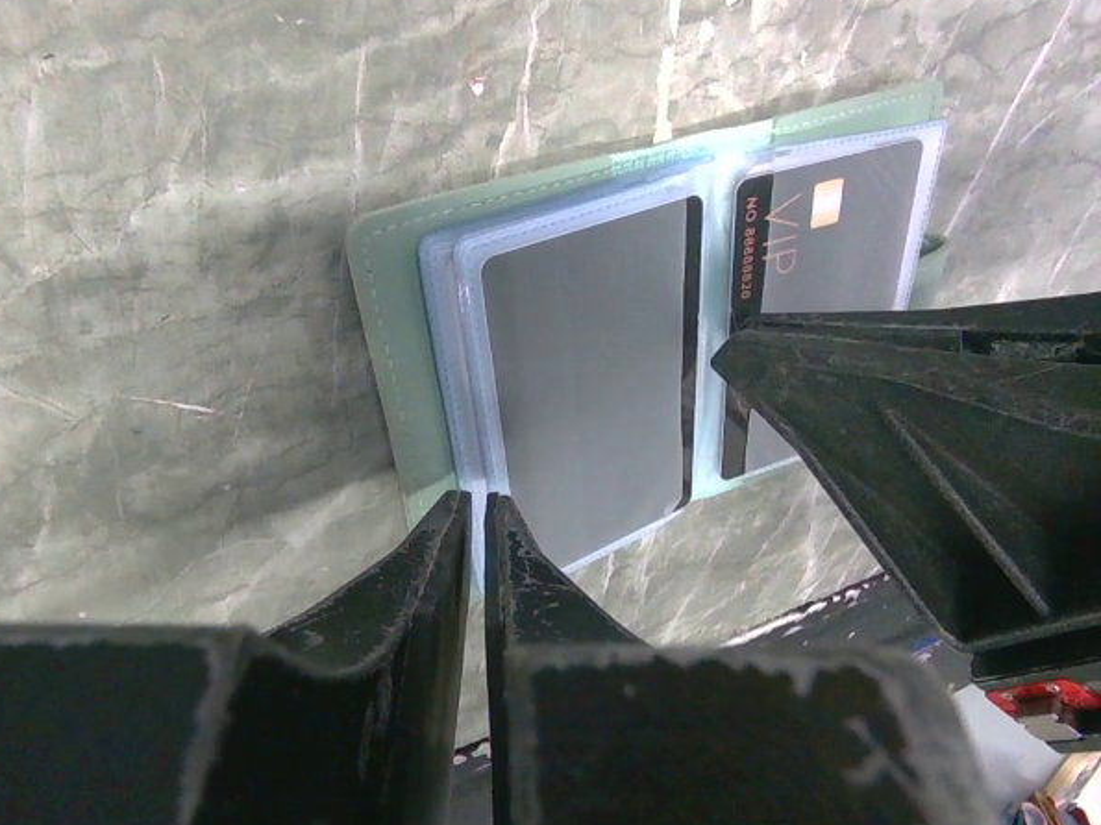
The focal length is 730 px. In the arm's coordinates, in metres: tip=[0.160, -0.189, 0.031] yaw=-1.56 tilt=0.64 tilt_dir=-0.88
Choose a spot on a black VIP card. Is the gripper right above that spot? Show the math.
Black VIP card: pixel (824, 226)
Spot straight below the gripper: (475, 472)
Gap right in the image ≈ 0.091 m
Gap up in the image ≈ 0.045 m
Image right, in the arm's axes = (cos(yaw), sin(yaw)) = (cos(-1.56), sin(-1.56)) = (0.011, -1.000)
Image up, in the arm's axes = (-sin(yaw), cos(yaw)) = (1.000, 0.011)
Move = gap right × image right + gap up × image up = 0.091 × (0.011, -1.000) + 0.045 × (1.000, 0.011) = (0.046, -0.091) m
Target = tip + move = (0.160, -0.189) + (0.046, -0.091) = (0.206, -0.280) m
Distance to move = √(0.046² + (-0.091)²) = 0.102 m
Lined up (within 0.02 m)? 0.102 ≥ 0.02, so no
